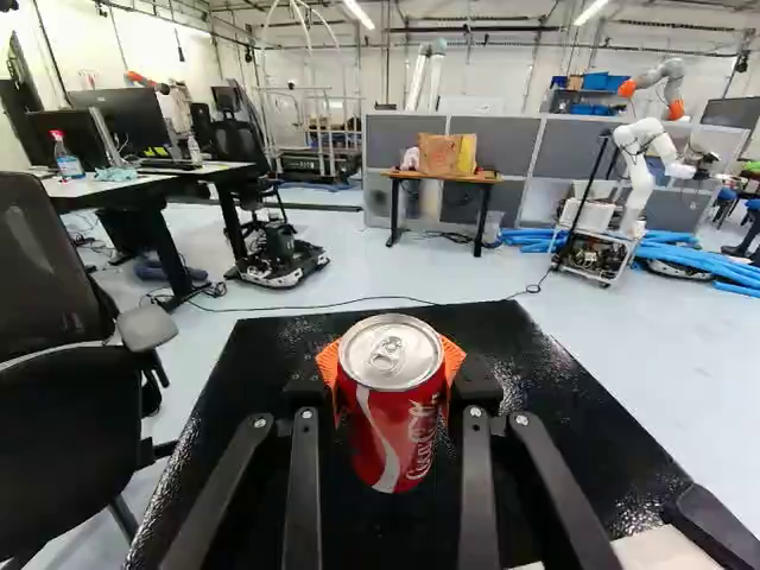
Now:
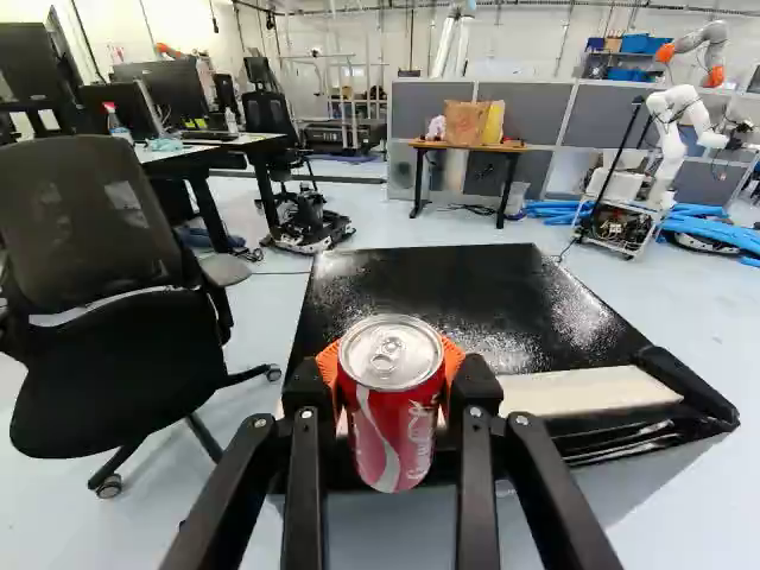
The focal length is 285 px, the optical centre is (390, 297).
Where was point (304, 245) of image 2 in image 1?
[272, 278]
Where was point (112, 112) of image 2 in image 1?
[59, 140]
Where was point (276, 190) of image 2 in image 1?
[245, 219]
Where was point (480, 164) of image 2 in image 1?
[455, 193]
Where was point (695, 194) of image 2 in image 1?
[664, 221]
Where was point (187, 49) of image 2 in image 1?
[161, 78]
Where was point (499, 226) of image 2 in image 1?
[476, 254]
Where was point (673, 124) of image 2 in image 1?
[641, 155]
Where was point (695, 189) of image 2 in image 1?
[664, 217]
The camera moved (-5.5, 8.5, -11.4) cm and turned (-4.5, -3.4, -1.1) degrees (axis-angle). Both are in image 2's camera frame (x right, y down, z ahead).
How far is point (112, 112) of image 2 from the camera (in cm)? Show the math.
Same point in image 1: (59, 140)
Lens distortion: too large to triangulate
Depth by eye ≈ 153.2 cm
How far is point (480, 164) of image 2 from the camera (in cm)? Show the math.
Same point in image 1: (455, 193)
Lens distortion: small
With the camera's turn undone = (455, 193) rotated by (4.5, 3.4, 1.1) degrees = (478, 166)
Shift in x = 478 - 480 = -2 px, too small to triangulate
Depth by eye ≈ 296.7 cm
